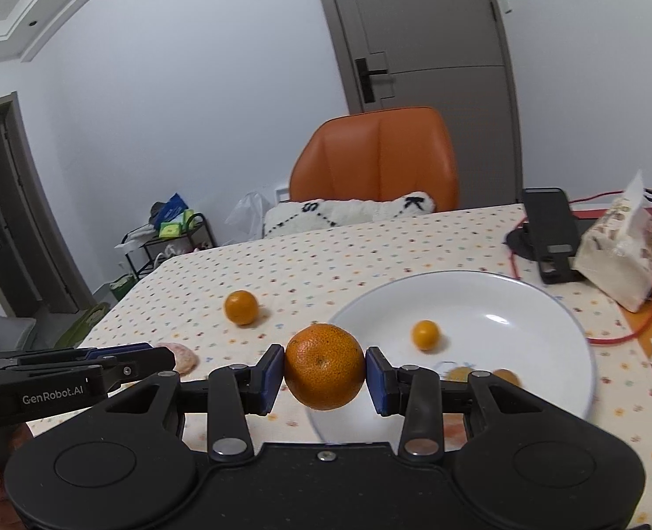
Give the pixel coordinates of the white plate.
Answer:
(550,309)

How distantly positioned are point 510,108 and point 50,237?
336.6cm

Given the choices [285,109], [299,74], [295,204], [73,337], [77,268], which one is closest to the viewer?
[295,204]

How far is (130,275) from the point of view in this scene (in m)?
2.056

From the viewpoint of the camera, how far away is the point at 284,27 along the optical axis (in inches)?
53.27

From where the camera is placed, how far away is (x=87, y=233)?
2.198 metres

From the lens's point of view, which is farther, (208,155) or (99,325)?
(208,155)

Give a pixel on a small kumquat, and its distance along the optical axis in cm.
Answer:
(425, 334), 24.5 cm

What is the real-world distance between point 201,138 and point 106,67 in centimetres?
94.3

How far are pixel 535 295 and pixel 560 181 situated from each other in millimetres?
1246

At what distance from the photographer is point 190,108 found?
5.345ft

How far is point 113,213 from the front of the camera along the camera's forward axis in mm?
2063

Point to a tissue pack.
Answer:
(622, 256)

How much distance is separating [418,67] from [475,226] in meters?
1.335

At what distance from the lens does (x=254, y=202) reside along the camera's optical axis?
1.638m

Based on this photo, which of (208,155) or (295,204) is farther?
(208,155)

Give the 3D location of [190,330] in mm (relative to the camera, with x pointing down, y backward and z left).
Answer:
(80, -373, 167)

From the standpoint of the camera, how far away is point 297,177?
0.882 meters

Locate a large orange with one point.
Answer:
(325, 366)

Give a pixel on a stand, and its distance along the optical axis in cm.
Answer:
[552, 238], 29.8 cm

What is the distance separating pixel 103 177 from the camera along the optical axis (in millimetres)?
1923

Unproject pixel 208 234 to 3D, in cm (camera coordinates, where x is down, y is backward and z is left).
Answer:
(-19.7, -199.3, 74.8)
